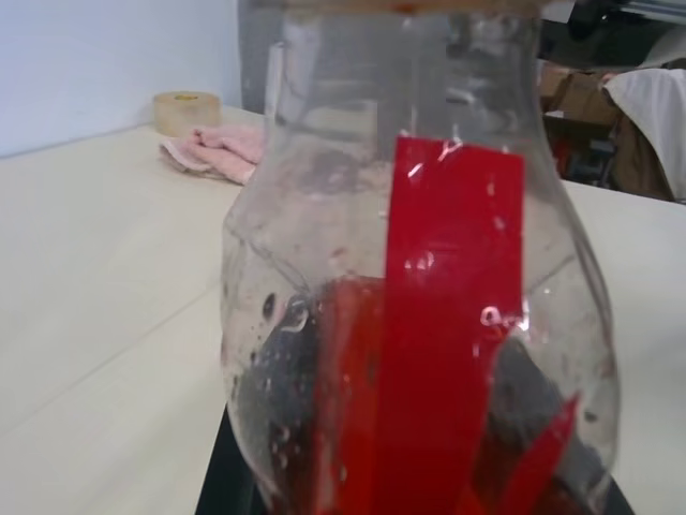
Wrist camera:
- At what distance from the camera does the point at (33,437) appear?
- roughly 221 mm
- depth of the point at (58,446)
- roughly 218 mm
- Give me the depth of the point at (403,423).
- roughly 64 mm
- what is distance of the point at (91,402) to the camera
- roughly 241 mm
